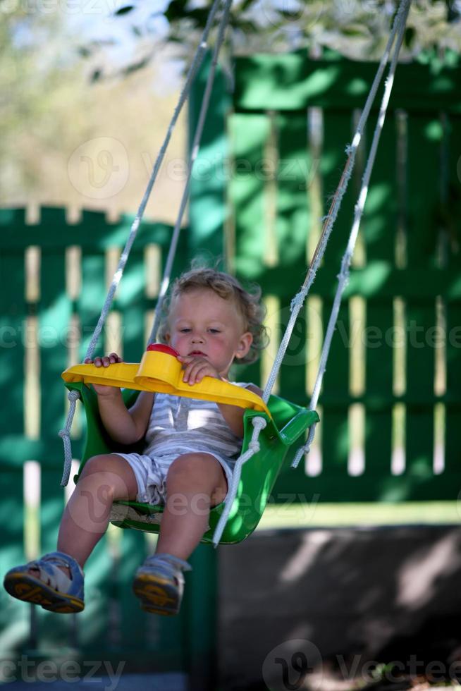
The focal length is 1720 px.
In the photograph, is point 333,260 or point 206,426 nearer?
point 206,426

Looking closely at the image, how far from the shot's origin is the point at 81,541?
162 inches

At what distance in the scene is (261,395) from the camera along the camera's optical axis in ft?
16.9

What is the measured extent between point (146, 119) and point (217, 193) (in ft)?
82.8

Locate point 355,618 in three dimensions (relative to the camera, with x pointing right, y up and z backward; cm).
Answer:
(56, -121, -761)

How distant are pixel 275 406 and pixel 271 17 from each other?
4772 mm

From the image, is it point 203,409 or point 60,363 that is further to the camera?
point 60,363

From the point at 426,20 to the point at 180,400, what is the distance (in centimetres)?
502

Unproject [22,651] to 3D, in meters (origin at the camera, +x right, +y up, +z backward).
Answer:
(-0.89, -1.31, -7.33)

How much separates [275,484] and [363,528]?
0.48 meters

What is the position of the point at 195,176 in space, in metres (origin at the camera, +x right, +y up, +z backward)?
(-0.15, 0.73, -7.39)

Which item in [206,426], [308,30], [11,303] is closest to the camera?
[206,426]

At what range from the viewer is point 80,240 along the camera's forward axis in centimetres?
733

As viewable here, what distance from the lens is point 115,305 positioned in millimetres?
7449

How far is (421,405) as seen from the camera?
778 cm

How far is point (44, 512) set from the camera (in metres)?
7.27

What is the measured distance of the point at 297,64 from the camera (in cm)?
746

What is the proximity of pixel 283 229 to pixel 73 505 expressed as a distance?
142 inches

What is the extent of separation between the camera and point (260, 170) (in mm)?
7551

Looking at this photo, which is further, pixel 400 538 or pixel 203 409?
pixel 400 538

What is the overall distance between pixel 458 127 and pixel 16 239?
82.2 inches

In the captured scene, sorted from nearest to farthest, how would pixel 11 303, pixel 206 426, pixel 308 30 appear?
1. pixel 206 426
2. pixel 11 303
3. pixel 308 30

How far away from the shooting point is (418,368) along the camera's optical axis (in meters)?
7.81
